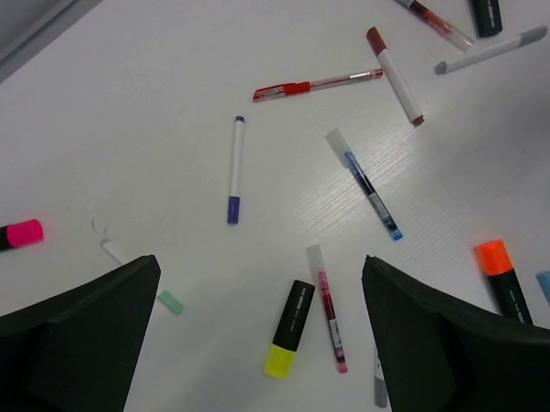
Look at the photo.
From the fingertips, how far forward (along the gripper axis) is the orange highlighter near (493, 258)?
Looks like 4.9 inches.
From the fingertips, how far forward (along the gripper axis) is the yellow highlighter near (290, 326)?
Looks like 3.0 inches.
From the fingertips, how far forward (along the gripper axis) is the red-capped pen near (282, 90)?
Looks like 11.6 inches.
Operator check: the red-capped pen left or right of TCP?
I'm going with right.
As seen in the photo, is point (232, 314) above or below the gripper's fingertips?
Point (232, 314) appears below the gripper's fingertips in the photo.
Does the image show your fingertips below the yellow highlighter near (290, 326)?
No.
